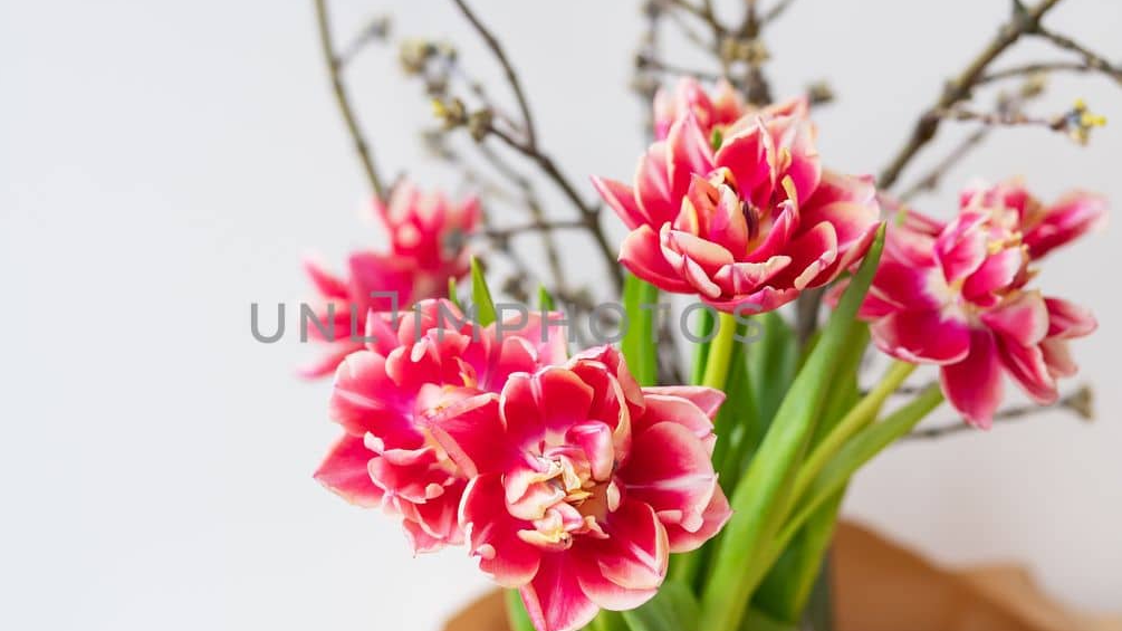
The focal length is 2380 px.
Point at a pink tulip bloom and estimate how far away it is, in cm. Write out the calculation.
Position in the image: (586, 484)
Edge pixels: (468, 537), (711, 427)
Size in pixels = sqrt((711 - 468)^2 + (537 - 427)^2) = 267 px
Real size ≈ 7.9 cm
Depth = focal length * real size / size in pixels = 2380 * 7.9 / 267 = 70.4 cm
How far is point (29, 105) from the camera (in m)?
1.068
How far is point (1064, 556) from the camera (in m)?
1.076
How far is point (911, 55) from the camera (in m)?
1.041
